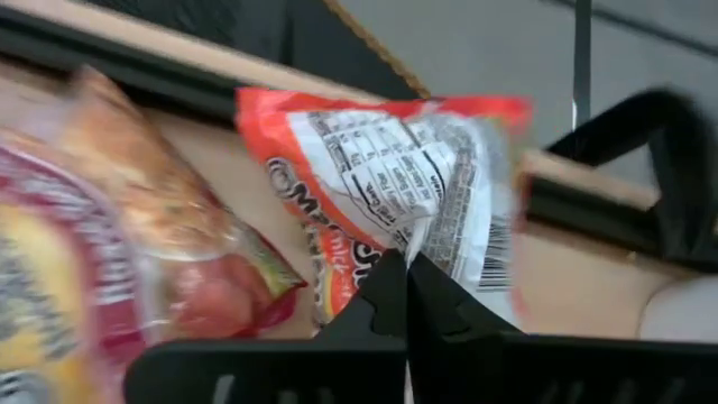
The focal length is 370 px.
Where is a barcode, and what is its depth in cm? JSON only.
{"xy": [495, 281], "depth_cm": 11.7}
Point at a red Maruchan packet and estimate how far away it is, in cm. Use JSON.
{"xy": [393, 175], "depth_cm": 11.2}
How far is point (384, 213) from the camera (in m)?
0.111
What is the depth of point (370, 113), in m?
0.126
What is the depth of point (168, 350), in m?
0.034
